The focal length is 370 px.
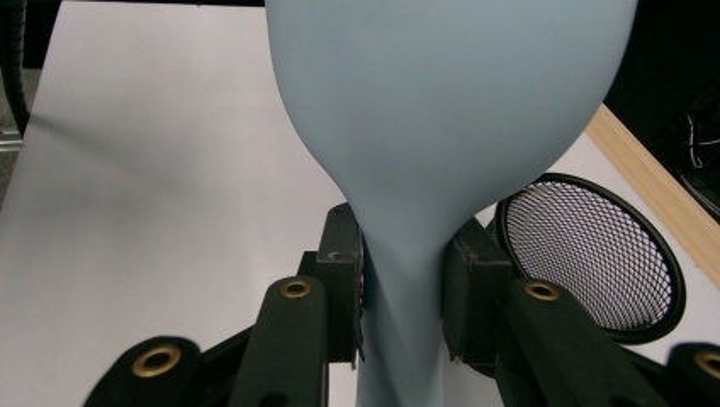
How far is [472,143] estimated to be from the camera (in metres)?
0.067

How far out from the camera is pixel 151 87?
1.084 feet

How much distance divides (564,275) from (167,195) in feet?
0.888

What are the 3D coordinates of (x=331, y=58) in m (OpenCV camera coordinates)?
(-0.005, -0.025, 0.065)

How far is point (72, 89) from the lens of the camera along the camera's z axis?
315 mm

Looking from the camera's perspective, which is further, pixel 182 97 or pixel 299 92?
pixel 182 97

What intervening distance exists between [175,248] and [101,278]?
4.5 cm

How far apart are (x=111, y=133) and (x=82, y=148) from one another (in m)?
0.023

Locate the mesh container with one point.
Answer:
[586, 255]

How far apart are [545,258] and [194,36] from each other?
389mm

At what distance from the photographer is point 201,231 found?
256 millimetres

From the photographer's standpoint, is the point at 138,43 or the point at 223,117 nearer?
the point at 223,117

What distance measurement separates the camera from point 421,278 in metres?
0.078

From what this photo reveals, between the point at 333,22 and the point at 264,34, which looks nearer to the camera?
the point at 333,22

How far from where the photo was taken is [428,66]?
0.062 metres

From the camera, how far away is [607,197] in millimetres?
195

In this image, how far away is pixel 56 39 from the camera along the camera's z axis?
347mm

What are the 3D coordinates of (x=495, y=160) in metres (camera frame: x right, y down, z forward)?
(0.025, -0.008, 0.069)
